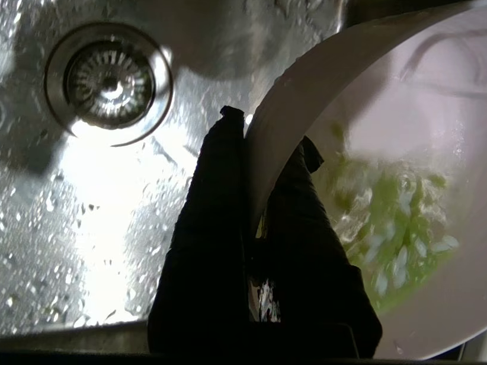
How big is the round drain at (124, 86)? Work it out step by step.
Actual size: about 12.1 cm
Endpoints: (47, 70), (171, 96)
Apparent size = sqrt((171 - 47)^2 + (96 - 70)^2) = 127 px
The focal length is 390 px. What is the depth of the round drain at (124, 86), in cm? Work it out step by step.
Distance = focal length * actual size / apparent size = 390 * 12.1 / 127 = 37.2 cm
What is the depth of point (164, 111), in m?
0.402
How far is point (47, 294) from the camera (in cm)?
42.5
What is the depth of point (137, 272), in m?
0.445
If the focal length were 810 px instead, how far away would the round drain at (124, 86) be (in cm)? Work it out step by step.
Distance = focal length * actual size / apparent size = 810 * 12.1 / 127 = 77.2 cm
